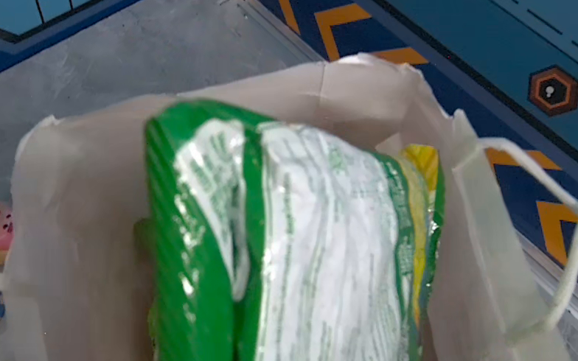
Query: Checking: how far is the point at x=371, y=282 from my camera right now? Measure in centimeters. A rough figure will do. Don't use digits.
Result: Ten centimetres
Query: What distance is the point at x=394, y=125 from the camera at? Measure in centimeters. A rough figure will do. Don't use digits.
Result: Twenty-one centimetres
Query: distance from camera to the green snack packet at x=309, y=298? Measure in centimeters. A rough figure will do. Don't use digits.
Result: Eight centimetres
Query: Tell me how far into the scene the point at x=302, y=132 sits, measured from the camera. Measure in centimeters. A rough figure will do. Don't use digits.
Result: Nine centimetres
